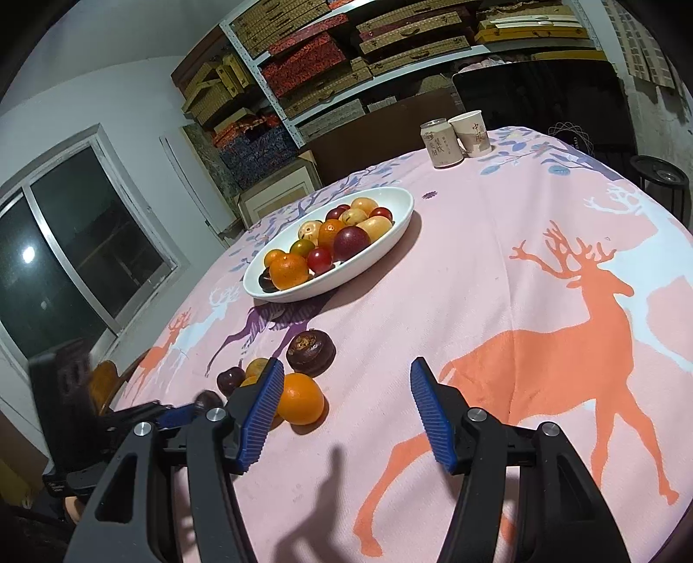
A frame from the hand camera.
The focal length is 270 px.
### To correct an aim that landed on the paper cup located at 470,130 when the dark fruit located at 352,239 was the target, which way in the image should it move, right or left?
left

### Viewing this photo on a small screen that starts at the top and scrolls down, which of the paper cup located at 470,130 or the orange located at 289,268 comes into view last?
the orange

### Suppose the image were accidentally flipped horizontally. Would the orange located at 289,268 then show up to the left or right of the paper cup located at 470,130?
right

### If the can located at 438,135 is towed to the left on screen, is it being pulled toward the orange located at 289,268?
yes

